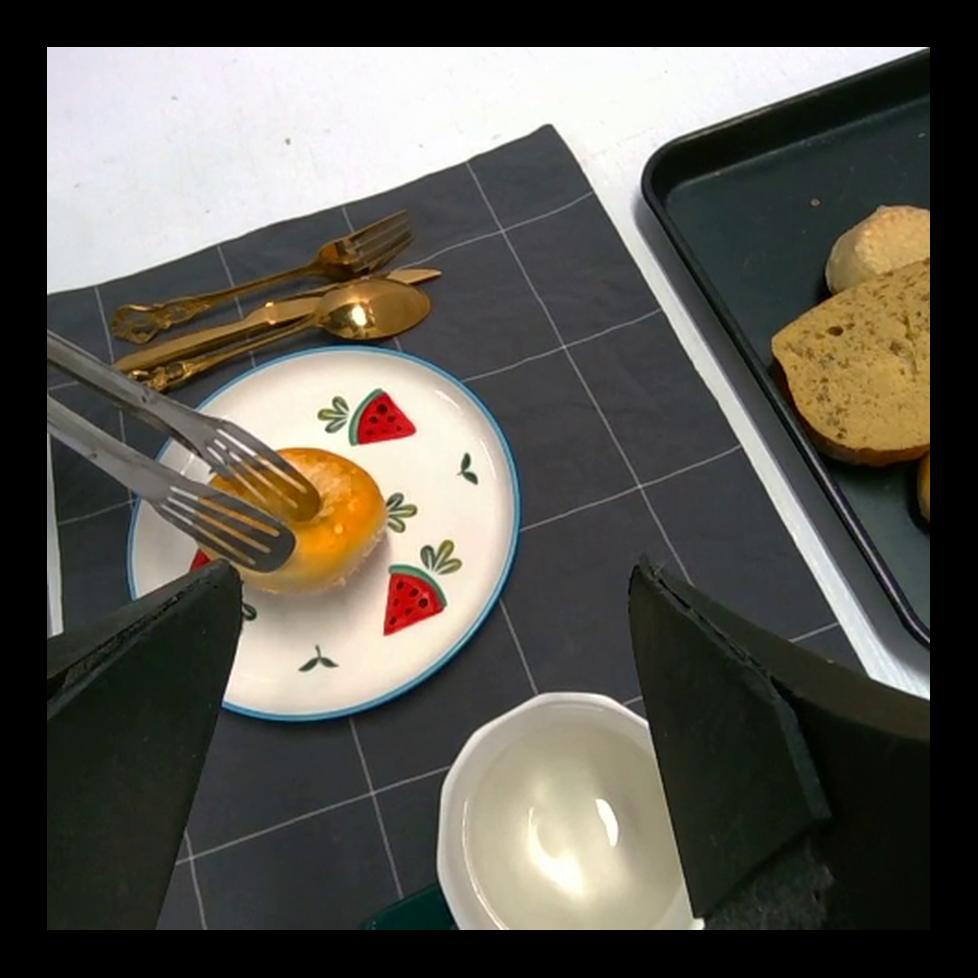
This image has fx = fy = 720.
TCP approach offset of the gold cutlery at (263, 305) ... 30 centimeters
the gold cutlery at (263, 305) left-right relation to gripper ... left
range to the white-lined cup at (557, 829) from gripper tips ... 14 centimeters
